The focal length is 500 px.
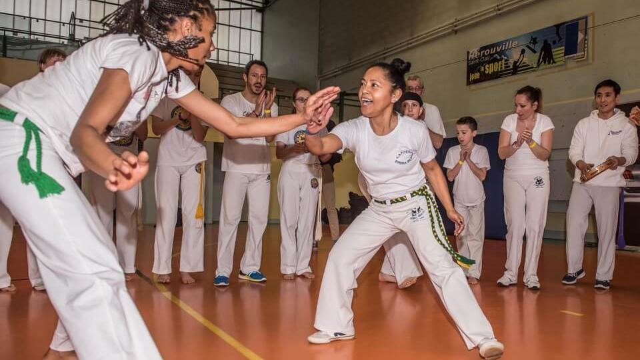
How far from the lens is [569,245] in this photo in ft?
18.0

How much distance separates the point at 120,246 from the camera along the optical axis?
16.5 ft

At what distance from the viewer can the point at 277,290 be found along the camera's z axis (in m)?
4.80

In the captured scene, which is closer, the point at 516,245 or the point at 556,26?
the point at 516,245

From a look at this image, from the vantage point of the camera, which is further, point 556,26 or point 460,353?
point 556,26

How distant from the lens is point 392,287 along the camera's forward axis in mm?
5188

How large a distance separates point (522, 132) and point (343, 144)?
106 inches

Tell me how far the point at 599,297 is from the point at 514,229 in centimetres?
99

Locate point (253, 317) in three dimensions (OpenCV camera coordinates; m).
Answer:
(-0.49, 1.02, 3.74)

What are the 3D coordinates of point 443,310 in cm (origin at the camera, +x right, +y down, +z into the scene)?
(101, 107, 414)

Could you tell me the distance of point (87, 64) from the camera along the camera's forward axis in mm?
1804

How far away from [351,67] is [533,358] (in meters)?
14.3

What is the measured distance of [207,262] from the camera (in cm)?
667

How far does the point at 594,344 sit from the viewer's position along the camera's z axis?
3.24 m

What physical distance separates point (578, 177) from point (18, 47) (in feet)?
38.0

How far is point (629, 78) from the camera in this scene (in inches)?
352

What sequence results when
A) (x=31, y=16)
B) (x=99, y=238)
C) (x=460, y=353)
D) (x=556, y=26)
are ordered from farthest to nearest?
(x=31, y=16) > (x=556, y=26) > (x=460, y=353) > (x=99, y=238)

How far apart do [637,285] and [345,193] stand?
881 centimetres

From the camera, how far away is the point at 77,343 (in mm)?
1506

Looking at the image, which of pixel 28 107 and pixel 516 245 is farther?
pixel 516 245

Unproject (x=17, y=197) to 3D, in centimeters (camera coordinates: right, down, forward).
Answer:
(-95, 5, 159)

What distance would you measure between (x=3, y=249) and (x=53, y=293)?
351 centimetres

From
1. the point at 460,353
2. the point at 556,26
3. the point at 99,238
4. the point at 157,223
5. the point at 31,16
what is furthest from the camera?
the point at 31,16
